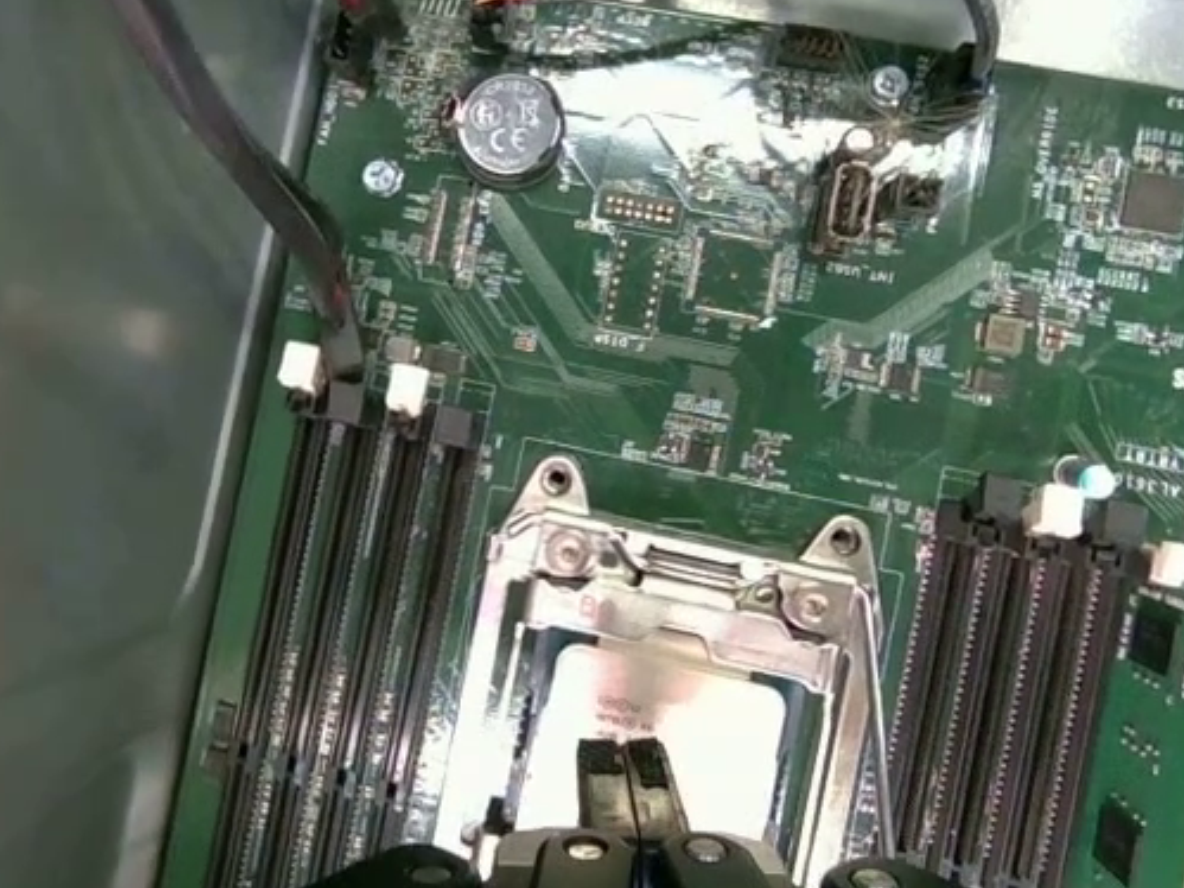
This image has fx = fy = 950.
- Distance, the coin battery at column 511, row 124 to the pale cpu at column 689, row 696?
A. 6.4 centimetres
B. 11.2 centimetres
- B
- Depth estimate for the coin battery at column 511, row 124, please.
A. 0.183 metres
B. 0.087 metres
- A
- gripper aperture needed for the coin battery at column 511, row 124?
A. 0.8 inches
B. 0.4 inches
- A
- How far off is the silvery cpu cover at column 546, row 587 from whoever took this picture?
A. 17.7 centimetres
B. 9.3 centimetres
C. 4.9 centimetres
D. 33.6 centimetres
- A
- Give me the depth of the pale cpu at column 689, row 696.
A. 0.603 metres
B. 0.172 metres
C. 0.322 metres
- B
